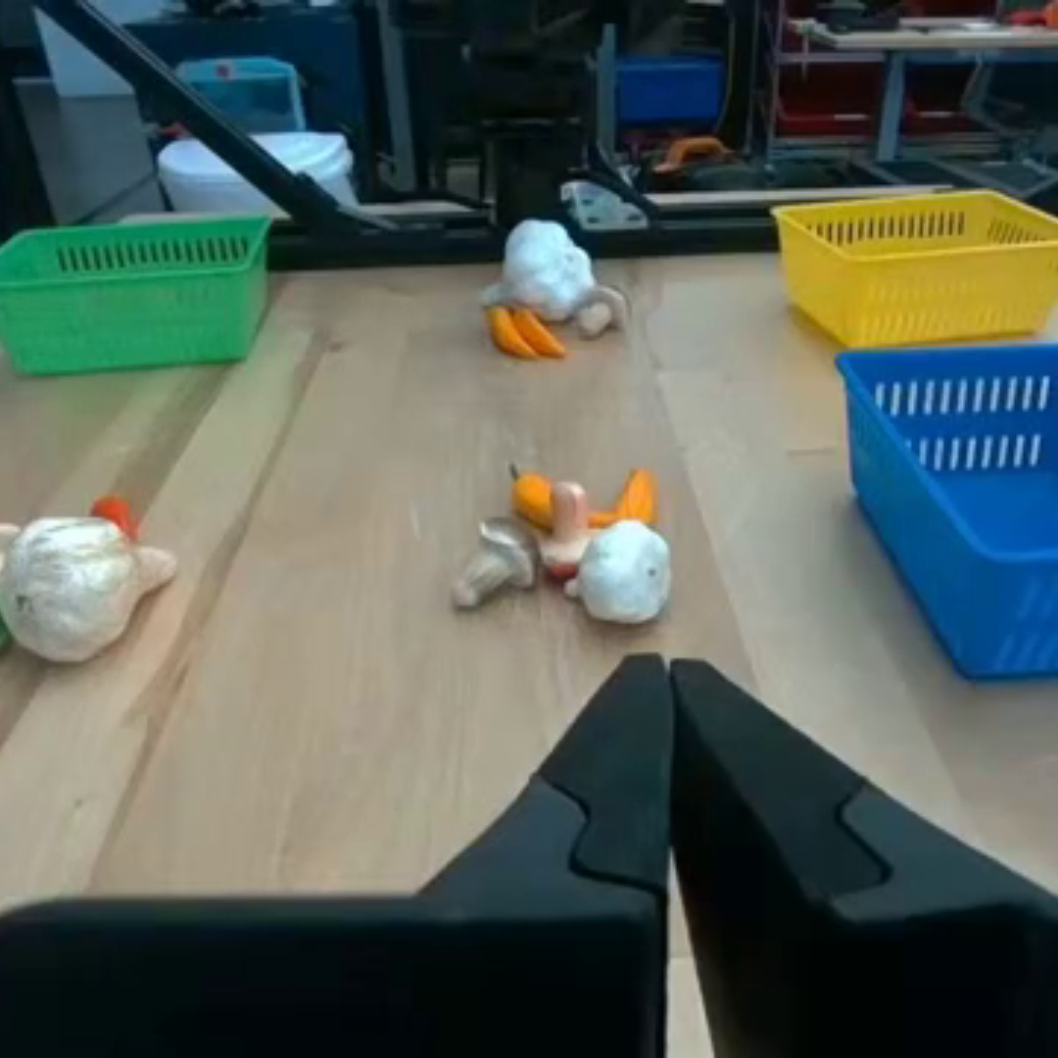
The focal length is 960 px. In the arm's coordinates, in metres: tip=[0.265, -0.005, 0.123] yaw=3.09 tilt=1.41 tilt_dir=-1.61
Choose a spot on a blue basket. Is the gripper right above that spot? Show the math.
Blue basket: at (983, 468)
Going straight down, the gripper lands: below the image
Error right in the image: about 0.156 m
Error up in the image: about 0.281 m
Image right, in the arm's axes = (cos(yaw), sin(yaw)) = (cos(3.09), sin(3.09)) = (-0.999, 0.052)
Image up, in the arm's axes = (-sin(yaw), cos(yaw)) = (-0.052, -0.999)
Move = error right * image right + error up * image up = 0.156 * (-0.999, 0.052) + 0.281 * (-0.052, -0.999) = (-0.170, -0.273) m
Goal = tip + move = (0.265, -0.005) + (-0.170, -0.273) = (0.095, -0.278) m
Length of the move = sqrt((-0.170)^2 + (-0.273)^2) = 0.322 m
Lined up (within 0.02 m)? 0.322 >= 0.02, so no
